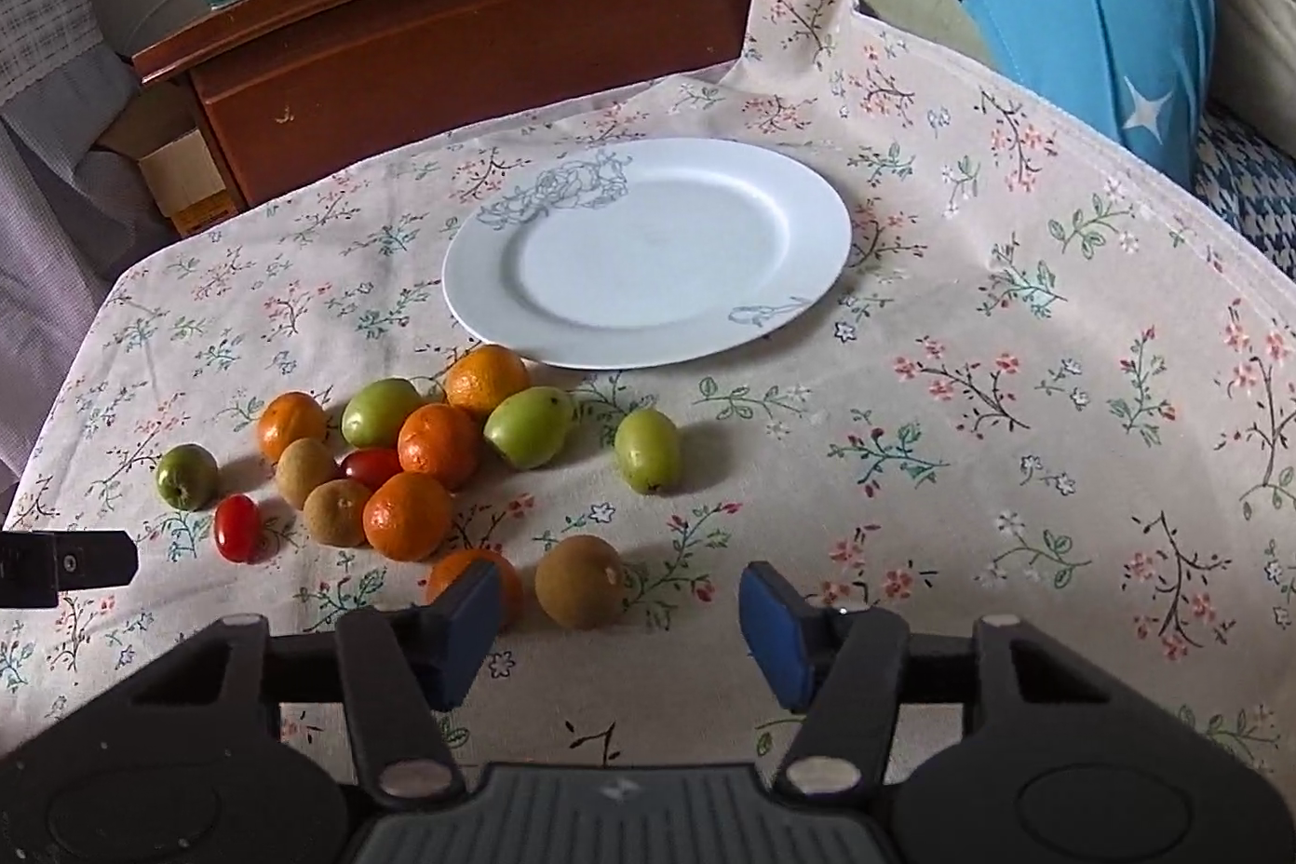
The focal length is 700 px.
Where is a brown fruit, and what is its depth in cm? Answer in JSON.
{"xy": [578, 577], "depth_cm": 19.9}
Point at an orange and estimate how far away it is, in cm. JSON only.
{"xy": [407, 519], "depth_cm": 22.1}
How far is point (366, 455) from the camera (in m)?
0.259
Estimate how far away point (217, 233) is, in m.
0.458
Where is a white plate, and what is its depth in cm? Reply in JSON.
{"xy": [651, 249], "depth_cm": 34.2}
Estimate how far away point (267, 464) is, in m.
0.289
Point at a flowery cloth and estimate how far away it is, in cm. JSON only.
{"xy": [1059, 401], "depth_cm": 23.5}
